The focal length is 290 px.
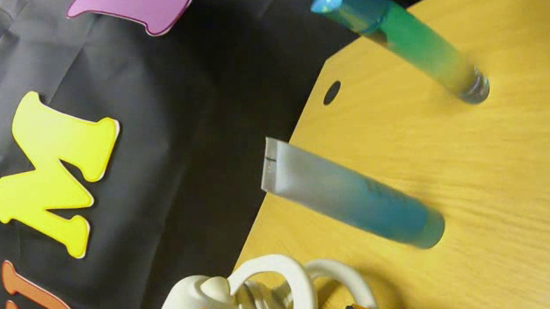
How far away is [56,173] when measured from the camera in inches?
17.72

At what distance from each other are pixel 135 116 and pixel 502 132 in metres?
0.545

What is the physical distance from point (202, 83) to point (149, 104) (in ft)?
0.360

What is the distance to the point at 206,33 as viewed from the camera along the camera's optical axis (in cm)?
51.7

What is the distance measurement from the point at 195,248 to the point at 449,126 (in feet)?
1.606

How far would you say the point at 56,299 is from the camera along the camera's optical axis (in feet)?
1.414

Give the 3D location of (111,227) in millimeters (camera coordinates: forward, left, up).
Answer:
(469, 329, -153)

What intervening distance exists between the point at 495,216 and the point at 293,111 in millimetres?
462

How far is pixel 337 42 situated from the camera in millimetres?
574

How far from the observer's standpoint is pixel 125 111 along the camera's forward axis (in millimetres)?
481

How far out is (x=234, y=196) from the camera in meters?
0.525

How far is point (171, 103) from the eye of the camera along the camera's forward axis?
1.636 ft

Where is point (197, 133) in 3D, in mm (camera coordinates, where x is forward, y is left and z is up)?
(509, 145, 47)

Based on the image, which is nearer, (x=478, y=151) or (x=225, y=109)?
(x=478, y=151)

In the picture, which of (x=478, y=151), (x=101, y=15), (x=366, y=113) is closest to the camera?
(x=478, y=151)

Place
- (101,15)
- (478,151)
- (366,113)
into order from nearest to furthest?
1. (478,151)
2. (366,113)
3. (101,15)

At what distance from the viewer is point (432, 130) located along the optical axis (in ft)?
0.749

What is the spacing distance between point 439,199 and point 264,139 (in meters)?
0.392

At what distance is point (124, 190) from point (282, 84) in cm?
39.1

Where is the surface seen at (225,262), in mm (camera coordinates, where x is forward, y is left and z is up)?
(517, 103, -246)

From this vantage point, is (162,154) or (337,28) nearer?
(162,154)

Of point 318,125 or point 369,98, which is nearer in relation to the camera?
point 369,98

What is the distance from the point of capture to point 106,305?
1.495 ft
